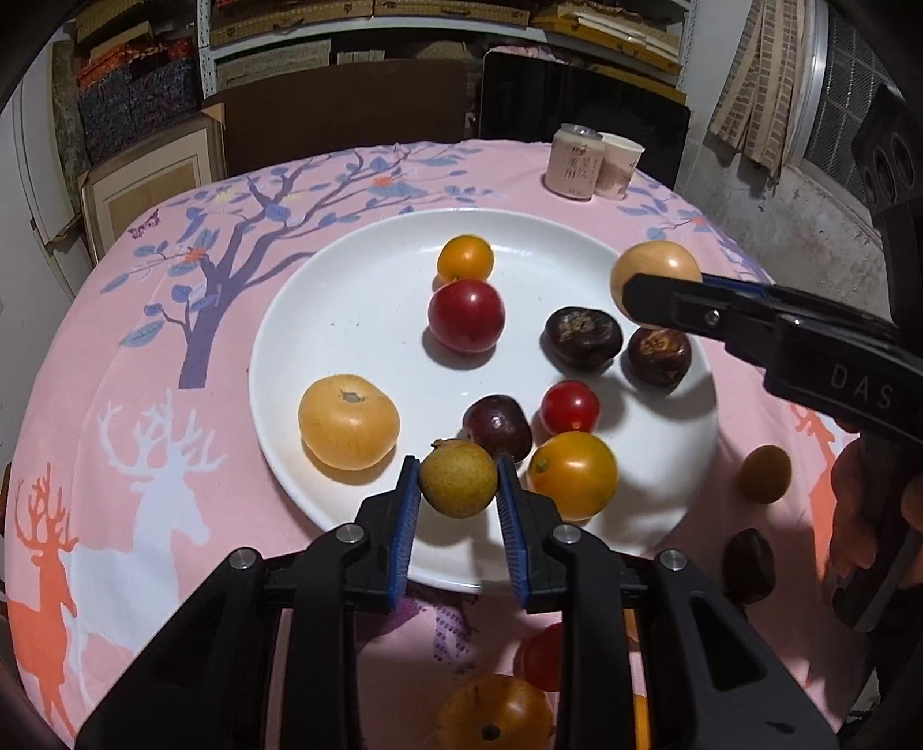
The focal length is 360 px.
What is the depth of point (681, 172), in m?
1.249
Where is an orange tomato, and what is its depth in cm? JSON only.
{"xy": [575, 469], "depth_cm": 12.3}
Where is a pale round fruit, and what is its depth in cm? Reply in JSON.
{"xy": [347, 423], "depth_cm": 13.2}
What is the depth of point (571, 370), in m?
0.199
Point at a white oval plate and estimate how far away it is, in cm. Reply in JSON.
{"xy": [351, 311], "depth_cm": 21.3}
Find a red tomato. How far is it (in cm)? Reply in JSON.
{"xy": [466, 311], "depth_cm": 17.5}
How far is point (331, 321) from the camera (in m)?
0.205
